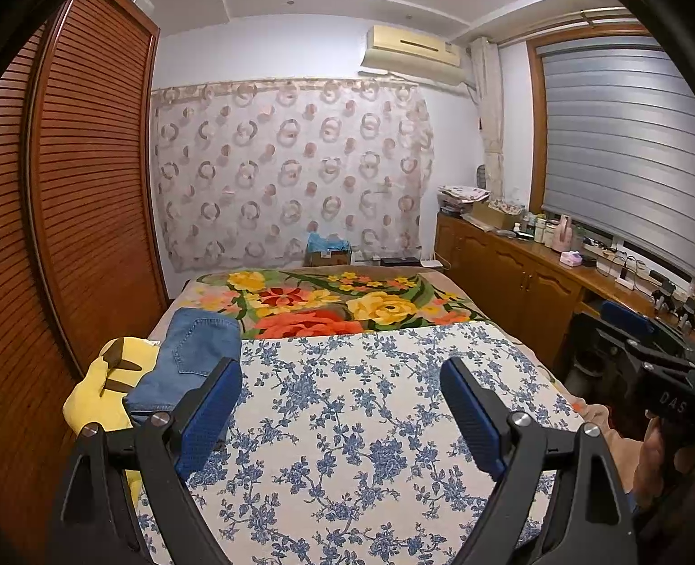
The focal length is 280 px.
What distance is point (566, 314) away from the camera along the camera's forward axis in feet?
3.657

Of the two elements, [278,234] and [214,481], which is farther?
[278,234]

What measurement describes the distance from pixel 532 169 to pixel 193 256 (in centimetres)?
268.7

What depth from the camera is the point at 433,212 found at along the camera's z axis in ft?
7.508

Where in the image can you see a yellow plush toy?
(104, 388)

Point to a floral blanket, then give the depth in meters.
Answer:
[338,303], 1.219 meters

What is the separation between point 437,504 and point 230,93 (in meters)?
2.322

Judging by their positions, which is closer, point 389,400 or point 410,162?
point 389,400

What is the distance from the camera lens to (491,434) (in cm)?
6.5

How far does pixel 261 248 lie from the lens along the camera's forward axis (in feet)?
6.857

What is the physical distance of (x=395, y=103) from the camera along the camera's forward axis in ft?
6.068

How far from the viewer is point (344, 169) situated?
2.005 meters

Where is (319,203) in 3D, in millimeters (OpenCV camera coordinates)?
(-210, -603, 2069)

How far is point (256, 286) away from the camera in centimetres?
132.1

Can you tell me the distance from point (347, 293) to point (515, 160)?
1714 millimetres

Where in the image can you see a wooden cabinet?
(519, 275)

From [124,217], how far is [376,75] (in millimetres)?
1980

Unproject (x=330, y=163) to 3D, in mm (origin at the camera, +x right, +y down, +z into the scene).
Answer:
(-120, -895, 1966)

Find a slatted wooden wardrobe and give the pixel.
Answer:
[77, 203]

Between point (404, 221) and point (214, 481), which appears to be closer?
point (214, 481)

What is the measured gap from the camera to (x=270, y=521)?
0.672 feet

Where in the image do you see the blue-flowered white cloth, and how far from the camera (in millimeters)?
[361, 420], 354 millimeters
